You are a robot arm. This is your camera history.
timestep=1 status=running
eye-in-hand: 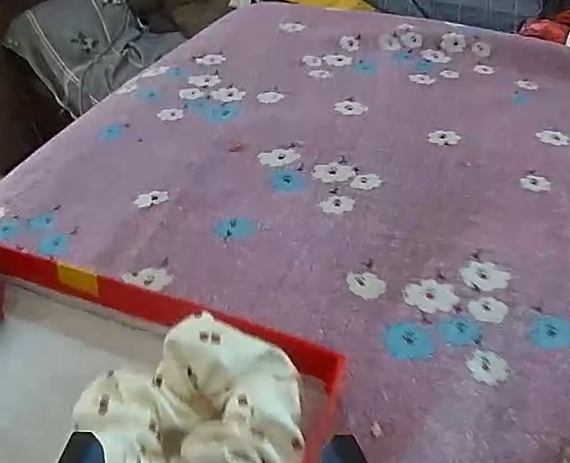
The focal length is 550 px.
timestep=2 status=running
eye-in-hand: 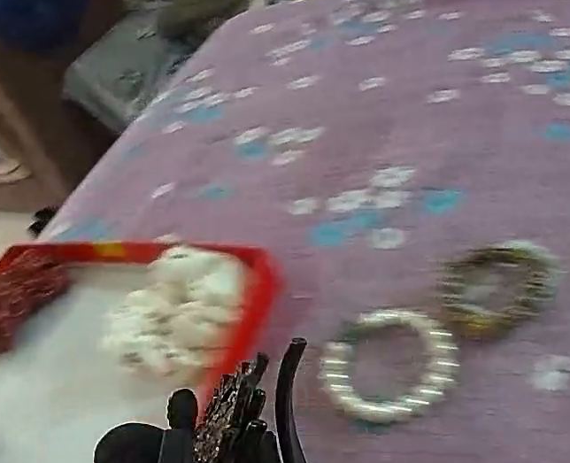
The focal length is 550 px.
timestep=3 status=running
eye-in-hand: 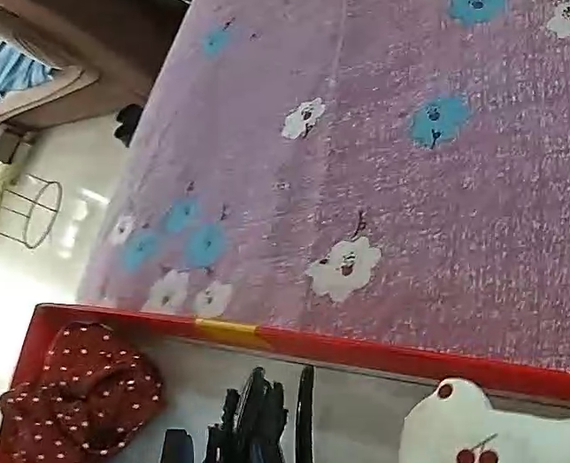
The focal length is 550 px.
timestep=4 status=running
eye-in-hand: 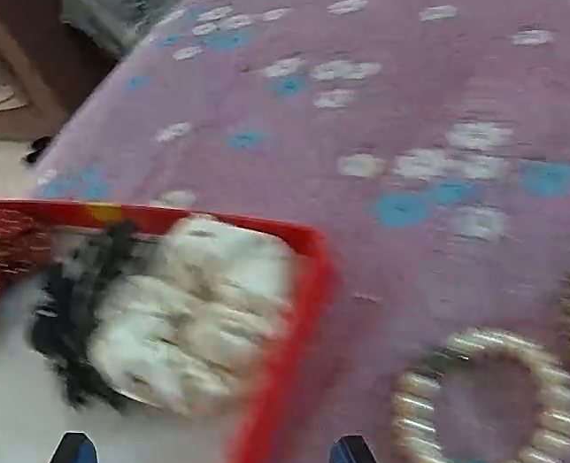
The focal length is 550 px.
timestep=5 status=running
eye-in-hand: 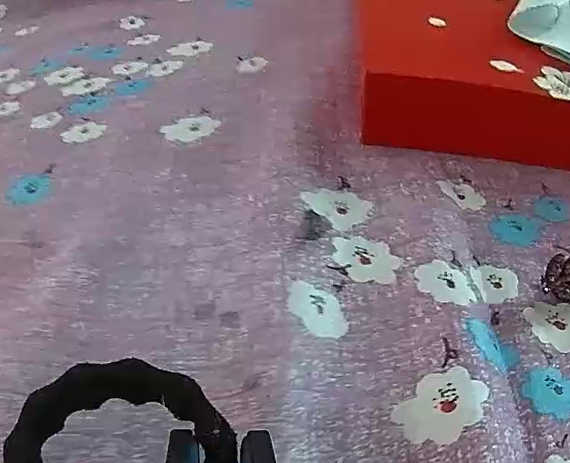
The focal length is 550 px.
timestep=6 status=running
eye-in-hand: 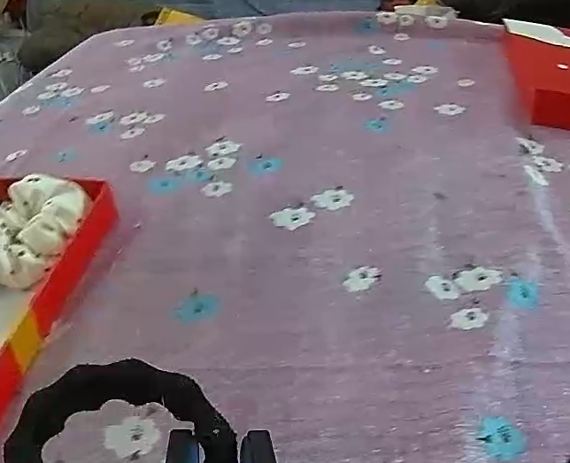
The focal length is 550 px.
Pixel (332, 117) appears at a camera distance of 0.473 meters.
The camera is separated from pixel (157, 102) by 0.536 meters.
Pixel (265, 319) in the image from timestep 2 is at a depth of 0.330 meters.
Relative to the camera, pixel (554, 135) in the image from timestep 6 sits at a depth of 0.436 meters.
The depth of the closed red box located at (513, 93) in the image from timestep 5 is 0.212 meters.
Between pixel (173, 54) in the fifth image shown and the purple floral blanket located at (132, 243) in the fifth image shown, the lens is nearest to the purple floral blanket located at (132, 243) in the fifth image shown.
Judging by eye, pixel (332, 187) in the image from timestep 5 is 0.214 meters from the camera.
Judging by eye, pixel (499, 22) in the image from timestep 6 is 1.152 meters from the camera.
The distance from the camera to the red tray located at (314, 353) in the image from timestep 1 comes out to 0.217 meters.
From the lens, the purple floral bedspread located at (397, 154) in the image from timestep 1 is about 0.372 meters away.
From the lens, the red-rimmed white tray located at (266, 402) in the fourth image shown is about 0.196 meters away.
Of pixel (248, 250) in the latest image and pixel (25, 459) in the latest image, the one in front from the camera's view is pixel (25, 459) in the latest image.
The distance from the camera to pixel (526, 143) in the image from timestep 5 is 0.224 meters.
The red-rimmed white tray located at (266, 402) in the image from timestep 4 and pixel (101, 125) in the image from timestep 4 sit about 0.303 meters from each other.
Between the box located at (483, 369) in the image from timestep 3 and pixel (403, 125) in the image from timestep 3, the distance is 0.104 meters.
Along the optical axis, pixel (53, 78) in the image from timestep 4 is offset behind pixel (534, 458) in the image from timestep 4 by 1.520 meters.
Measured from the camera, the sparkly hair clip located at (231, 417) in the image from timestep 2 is 0.131 meters away.
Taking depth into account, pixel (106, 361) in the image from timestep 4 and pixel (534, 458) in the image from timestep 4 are 0.172 meters apart.
